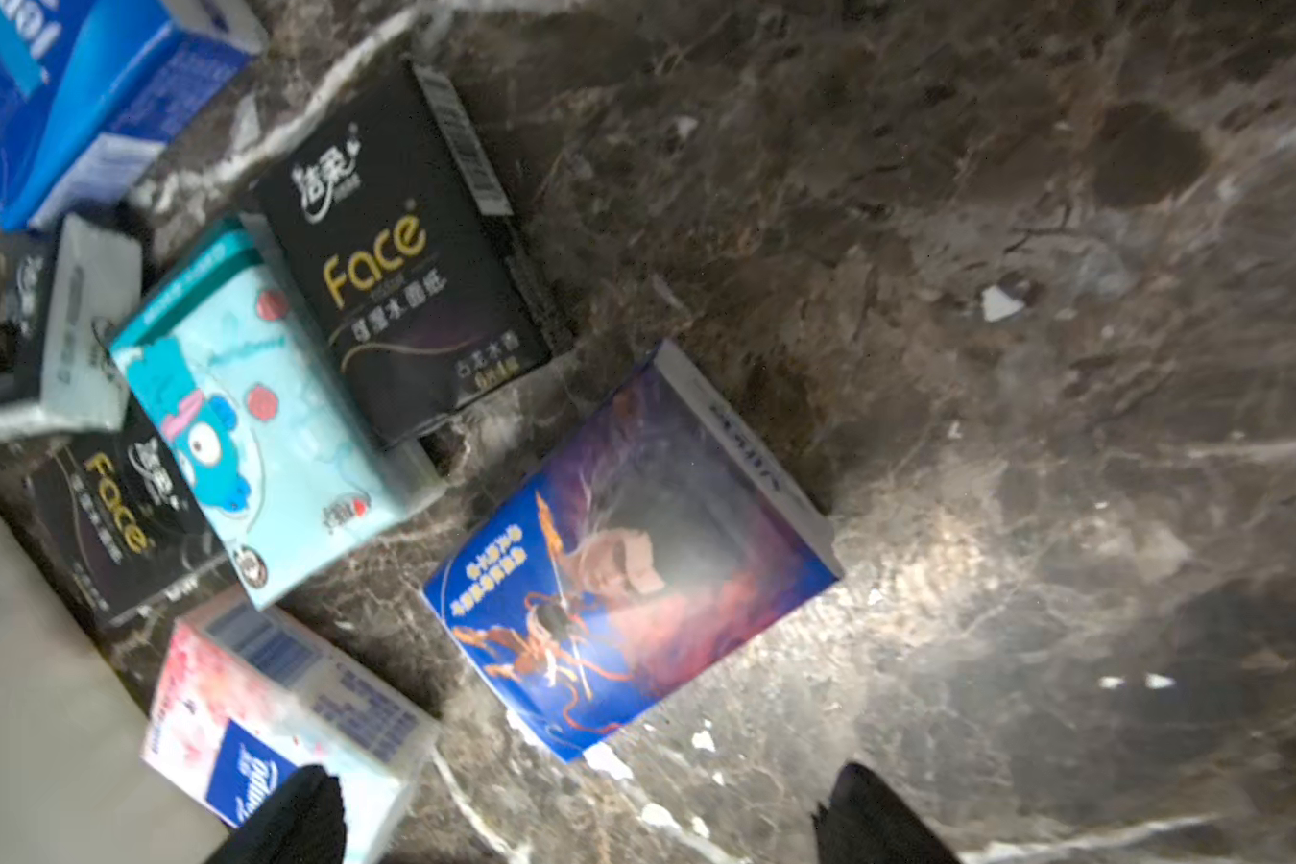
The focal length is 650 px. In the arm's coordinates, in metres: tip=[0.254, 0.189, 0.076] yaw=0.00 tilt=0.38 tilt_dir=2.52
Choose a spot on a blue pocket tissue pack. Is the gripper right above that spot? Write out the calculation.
Blue pocket tissue pack: at (220, 353)
Spot straight below the gripper: (639, 628)
Error right in the picture ~ -0.099 m
Error up in the picture ~ 0.048 m
Picture right, in the arm's axes = (cos(yaw), sin(yaw)) = (cos(0.00), sin(0.00)) = (1.000, 0.000)
Picture up, in the arm's axes = (-sin(yaw), cos(yaw)) = (0.000, 1.000)
Move = error right * picture right + error up * picture up = -0.099 * (1.000, 0.000) + 0.048 * (0.000, 1.000) = (-0.099, 0.048) m
Goal = tip + move = (0.254, 0.189) + (-0.099, 0.048) = (0.155, 0.237) m
Distance to move = sqrt((-0.099)**2 + 0.048**2) = 0.110 m
Lined up (within 0.02 m)? 0.110 >= 0.02, so no
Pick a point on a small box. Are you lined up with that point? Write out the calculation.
Small box: at (265, 702)
Spot straight below the gripper: (639, 628)
Error right in the picture ~ -0.098 m
Error up in the picture ~ -0.038 m
Picture right, in the arm's axes = (cos(yaw), sin(yaw)) = (cos(0.00), sin(0.00)) = (1.000, 0.000)
Picture up, in the arm's axes = (-sin(yaw), cos(yaw)) = (0.000, 1.000)
Move = error right * picture right + error up * picture up = -0.098 * (1.000, 0.000) + (-0.038) * (0.000, 1.000) = (-0.098, -0.038) m
Goal = tip + move = (0.254, 0.189) + (-0.098, -0.038) = (0.156, 0.151) m
Distance to move = sqrt((-0.098)**2 + (-0.038)**2) = 0.105 m
Lined up (within 0.02 m)? 0.105 >= 0.02, so no
